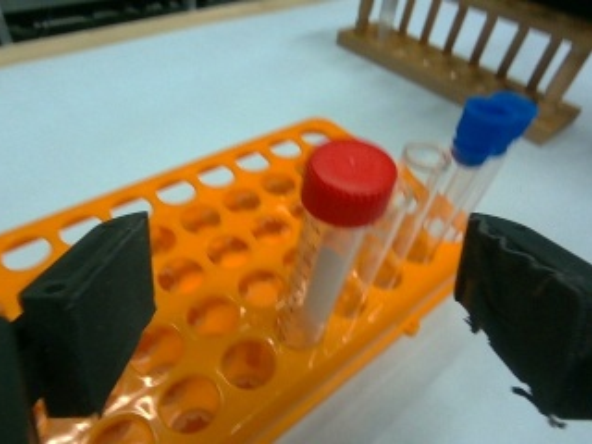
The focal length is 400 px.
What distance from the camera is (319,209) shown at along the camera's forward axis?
0.090 metres

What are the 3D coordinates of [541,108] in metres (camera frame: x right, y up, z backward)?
(0.205, 0.095, -0.350)

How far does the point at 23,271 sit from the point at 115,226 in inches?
3.67

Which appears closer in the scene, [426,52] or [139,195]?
[139,195]

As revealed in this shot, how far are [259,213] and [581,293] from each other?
5.30 inches

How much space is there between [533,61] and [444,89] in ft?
0.552

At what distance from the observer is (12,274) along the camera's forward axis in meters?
0.146

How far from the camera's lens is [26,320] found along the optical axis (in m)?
0.061

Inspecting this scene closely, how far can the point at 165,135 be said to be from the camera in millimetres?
302

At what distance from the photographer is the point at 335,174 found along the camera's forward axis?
0.086 m

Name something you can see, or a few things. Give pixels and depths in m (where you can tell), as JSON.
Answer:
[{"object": "uncapped clear tube", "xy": [422, 185]}, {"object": "red-capped tube", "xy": [335, 243], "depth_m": 0.098}]

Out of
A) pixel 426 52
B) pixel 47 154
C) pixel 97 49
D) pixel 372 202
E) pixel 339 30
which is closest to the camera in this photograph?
pixel 372 202

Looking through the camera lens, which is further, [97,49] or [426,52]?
[426,52]

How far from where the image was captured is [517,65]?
46.3cm

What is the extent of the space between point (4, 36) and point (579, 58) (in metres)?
1.728

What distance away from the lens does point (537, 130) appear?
0.345 m

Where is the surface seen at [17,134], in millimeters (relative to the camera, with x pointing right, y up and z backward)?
(-208, 66, -284)

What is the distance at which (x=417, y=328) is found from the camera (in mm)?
187
